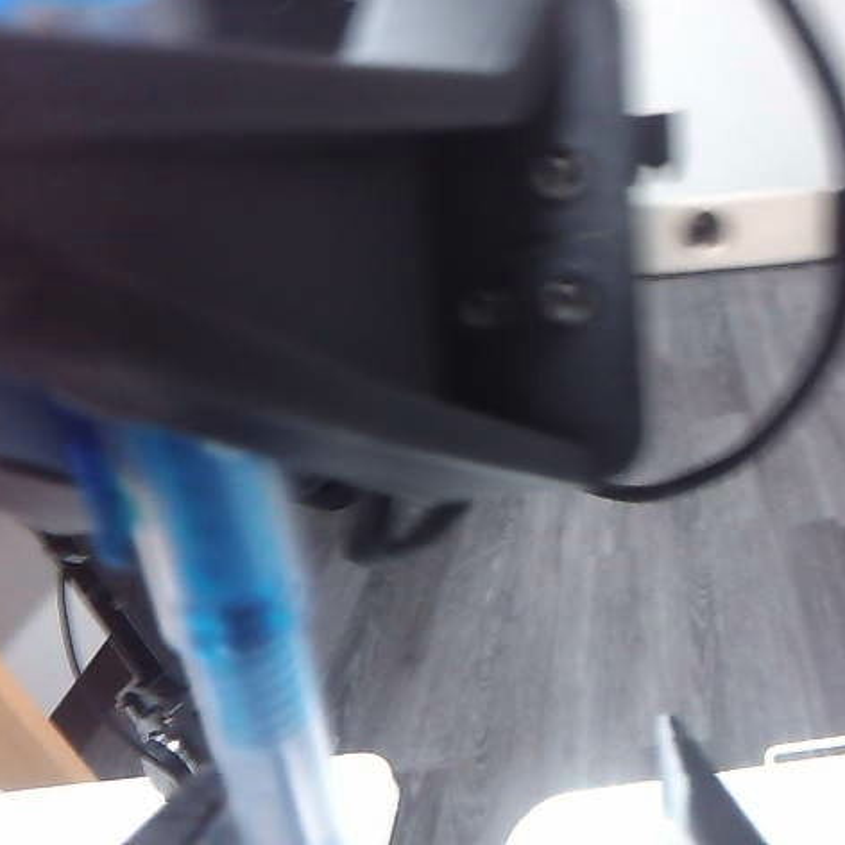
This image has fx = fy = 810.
**Question:** In the wrist-mounted camera's picture, how far above or below the tool's aim does the pen @ (226, 613) appear (inches)?
**Answer:** up: 1.2

**Question:** what's the side-to-side gap from the fingers to the pen @ (226, 613)
Use inches.
**Answer:** left: 0.7

